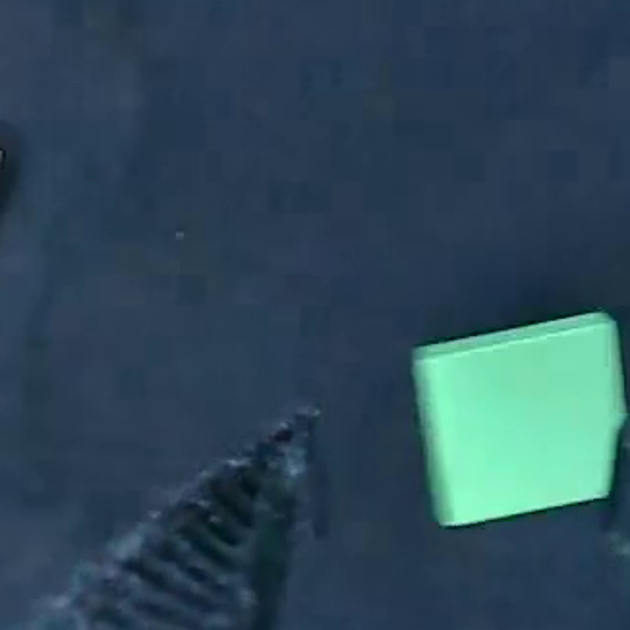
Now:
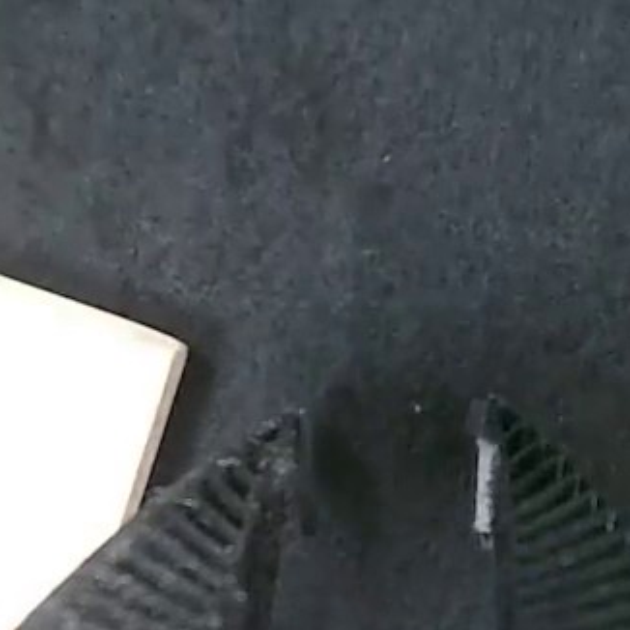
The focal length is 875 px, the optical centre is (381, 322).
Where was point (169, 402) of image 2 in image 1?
out of view
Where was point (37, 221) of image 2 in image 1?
out of view
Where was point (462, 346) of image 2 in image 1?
[214, 190]
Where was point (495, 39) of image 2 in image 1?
out of view
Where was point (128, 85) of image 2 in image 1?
out of view
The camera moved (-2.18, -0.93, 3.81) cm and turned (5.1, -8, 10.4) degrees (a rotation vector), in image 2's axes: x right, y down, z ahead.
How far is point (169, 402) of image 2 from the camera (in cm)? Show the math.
In image 1: out of view, so can't triangulate
Estimated depth ≈ 12.4 cm
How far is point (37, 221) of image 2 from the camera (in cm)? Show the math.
In image 1: out of view, so can't triangulate
Estimated depth ≈ 12.1 cm
